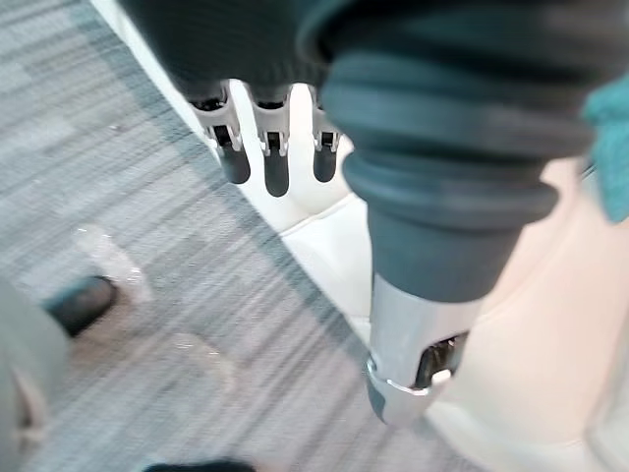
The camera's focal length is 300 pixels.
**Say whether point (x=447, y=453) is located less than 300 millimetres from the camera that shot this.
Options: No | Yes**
No

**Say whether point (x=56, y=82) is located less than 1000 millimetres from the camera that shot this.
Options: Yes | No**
Yes

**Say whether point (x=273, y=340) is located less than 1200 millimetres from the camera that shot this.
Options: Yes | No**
Yes

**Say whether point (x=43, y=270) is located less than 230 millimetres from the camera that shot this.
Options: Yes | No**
No

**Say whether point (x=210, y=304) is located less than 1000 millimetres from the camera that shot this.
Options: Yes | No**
Yes

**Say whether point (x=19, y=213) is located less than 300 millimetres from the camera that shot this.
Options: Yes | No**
No

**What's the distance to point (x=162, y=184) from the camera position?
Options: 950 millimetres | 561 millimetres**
561 millimetres

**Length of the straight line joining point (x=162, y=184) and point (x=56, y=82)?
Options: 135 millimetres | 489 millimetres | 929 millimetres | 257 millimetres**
257 millimetres

